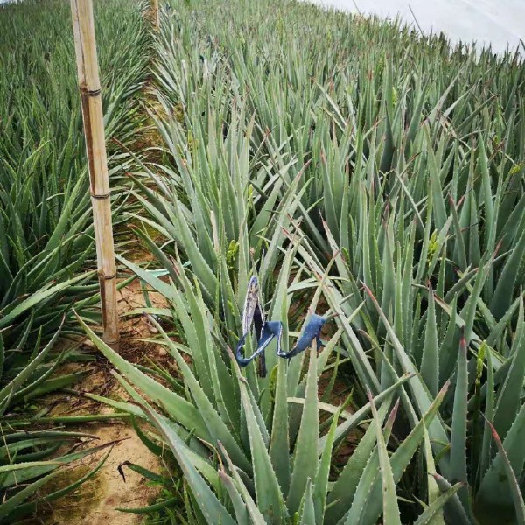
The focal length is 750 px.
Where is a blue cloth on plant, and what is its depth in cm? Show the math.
Pixel: (271, 330)
Endpoints: (242, 321), (320, 345)
Size in the image = √((320 − 242)² + (345 − 321)²) = 82 px
Actual size ≈ 18.4 cm
Depth = focal length × actual size ÷ size in the image = 750 × 18.4 ÷ 82 = 168.3 cm
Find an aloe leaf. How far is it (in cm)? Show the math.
Pixel: (459, 423)
Endpoints: (463, 336), (463, 504)
Size in the image = 504 − 336 = 168 px
Actual size ≈ 37.2 cm
Depth = focal length × actual size ÷ size in the image = 750 × 37.2 ÷ 168 = 166.1 cm
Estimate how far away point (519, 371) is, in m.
1.678
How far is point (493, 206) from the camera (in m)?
2.506
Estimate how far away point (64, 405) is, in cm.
241.1
